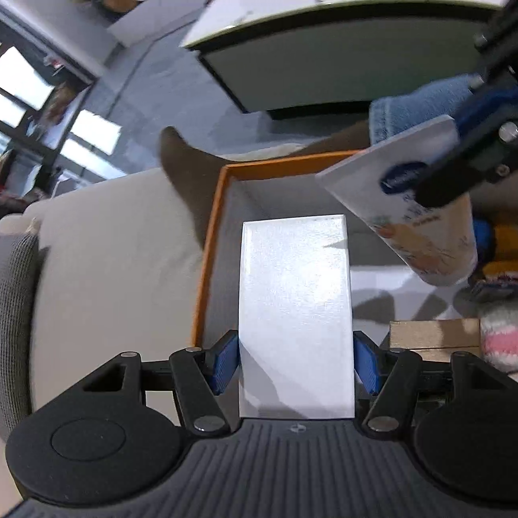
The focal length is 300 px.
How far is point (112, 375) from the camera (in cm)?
7.5
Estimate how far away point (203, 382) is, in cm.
7.7
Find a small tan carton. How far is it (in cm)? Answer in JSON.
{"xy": [431, 334], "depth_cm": 16.7}
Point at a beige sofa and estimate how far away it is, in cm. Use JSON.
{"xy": [116, 255], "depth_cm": 35.1}
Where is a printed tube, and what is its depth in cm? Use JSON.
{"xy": [427, 222], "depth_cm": 11.2}
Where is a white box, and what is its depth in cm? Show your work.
Location: (295, 314)
Edge pixels: (238, 318), (352, 316)
Apparent span = sqrt((352 - 238)^2 + (318 - 316)^2) = 114 px
Real span ≈ 5.0 cm
Distance from the camera = focal length * real span / apparent span = 300 * 5.0 / 114 = 13.2 cm
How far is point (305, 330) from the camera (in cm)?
12.4
